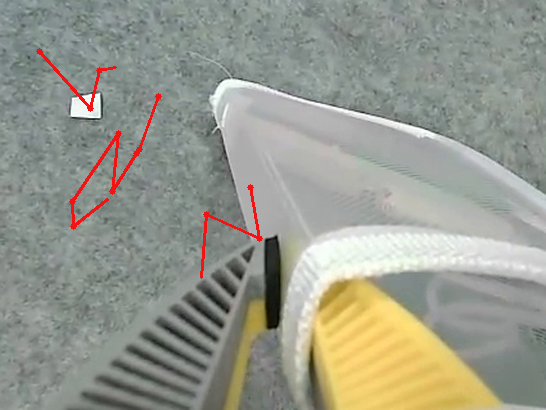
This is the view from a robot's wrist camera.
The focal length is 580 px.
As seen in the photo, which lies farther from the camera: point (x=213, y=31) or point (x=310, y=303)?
point (x=213, y=31)
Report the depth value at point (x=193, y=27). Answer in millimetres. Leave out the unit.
306
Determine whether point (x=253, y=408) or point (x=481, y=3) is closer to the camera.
point (x=253, y=408)
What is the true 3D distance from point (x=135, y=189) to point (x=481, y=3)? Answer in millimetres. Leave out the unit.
225
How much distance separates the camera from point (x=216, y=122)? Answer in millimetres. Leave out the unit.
302
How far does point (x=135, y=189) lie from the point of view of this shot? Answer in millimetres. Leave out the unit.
293
